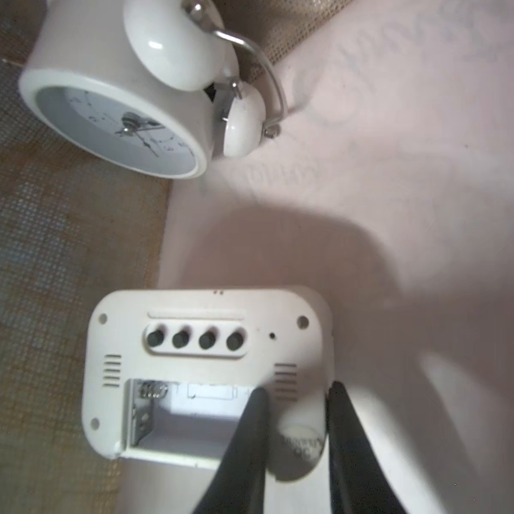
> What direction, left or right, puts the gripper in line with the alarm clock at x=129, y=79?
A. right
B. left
B. left
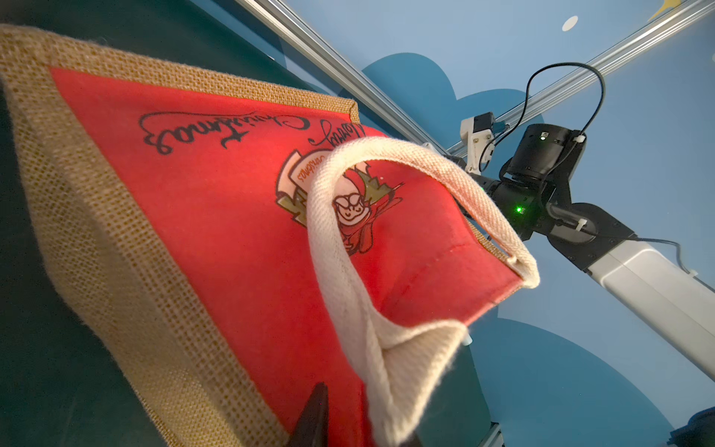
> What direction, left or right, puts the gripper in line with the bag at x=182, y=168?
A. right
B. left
B. left
